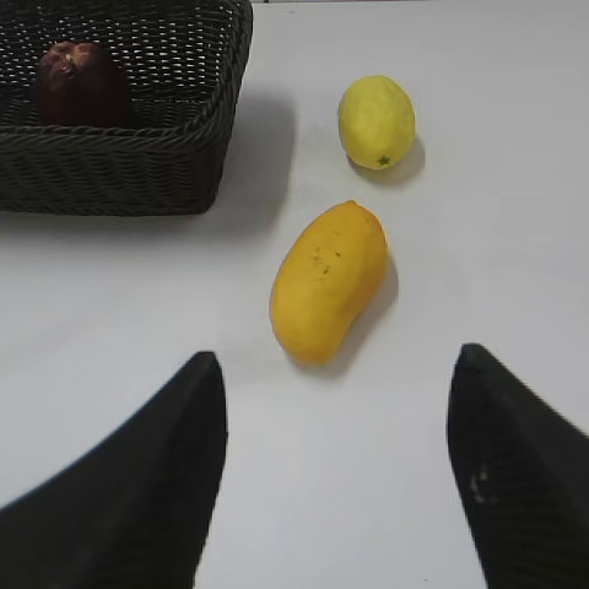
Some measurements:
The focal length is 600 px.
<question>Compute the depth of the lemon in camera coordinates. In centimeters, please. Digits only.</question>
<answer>44.7</answer>
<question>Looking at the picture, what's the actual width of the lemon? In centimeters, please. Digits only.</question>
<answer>5.8</answer>
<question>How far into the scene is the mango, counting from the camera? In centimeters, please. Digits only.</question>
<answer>36.3</answer>
